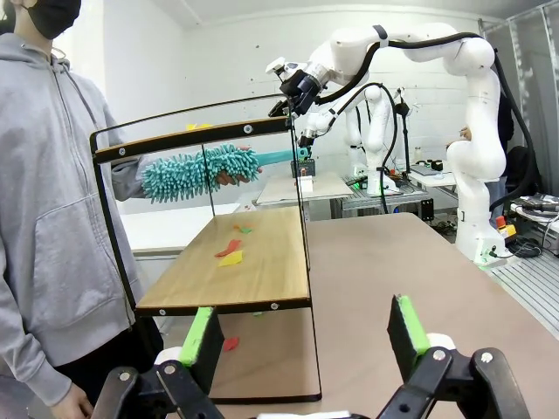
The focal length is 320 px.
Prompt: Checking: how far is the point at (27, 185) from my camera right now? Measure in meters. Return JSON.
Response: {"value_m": 0.375}

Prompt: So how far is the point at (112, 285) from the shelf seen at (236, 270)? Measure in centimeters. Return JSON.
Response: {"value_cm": 30.3}

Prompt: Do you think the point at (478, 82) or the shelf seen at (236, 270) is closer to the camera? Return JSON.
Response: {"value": "shelf seen at (236, 270)"}

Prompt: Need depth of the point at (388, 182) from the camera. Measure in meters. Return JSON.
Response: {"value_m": 2.103}

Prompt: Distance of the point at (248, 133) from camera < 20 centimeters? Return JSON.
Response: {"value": false}

